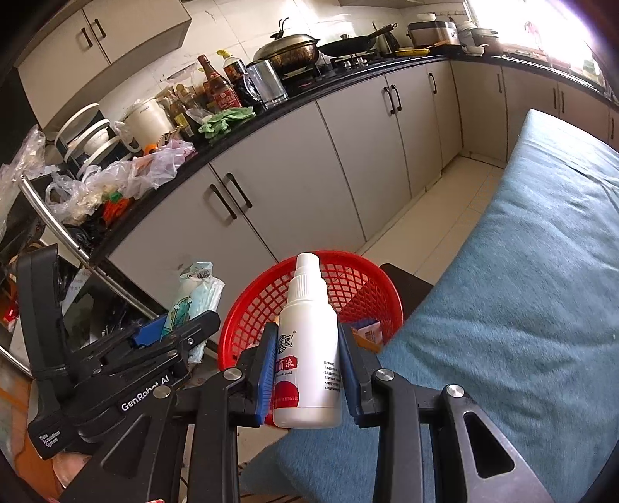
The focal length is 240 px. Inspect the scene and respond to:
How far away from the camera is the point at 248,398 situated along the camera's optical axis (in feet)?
0.231

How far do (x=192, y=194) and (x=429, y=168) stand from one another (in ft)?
3.971

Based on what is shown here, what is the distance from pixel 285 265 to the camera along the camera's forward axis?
305 mm

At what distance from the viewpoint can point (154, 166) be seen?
45.8 cm

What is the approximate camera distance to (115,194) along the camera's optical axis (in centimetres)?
51.9

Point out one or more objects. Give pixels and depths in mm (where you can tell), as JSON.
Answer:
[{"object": "white spray bottle", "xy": [307, 348], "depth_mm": 97}, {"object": "blue cloth", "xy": [522, 310]}, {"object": "tissue pack", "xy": [194, 298], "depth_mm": 176}]

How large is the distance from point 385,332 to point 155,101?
0.939m

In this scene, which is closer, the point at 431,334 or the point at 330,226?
the point at 431,334

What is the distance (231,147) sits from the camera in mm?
559

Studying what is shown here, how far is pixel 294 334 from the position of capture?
102mm

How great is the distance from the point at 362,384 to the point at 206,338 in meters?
0.128

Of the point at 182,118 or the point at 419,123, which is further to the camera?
the point at 419,123

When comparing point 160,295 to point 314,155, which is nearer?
point 160,295

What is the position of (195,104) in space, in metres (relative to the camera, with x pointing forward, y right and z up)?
(0.655, -0.404, 0.602)

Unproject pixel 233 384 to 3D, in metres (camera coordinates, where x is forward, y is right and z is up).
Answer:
(0.073, -0.025, -0.041)

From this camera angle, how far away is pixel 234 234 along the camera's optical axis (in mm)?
692

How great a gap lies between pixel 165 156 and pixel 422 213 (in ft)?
3.855

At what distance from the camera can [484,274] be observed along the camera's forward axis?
125 millimetres
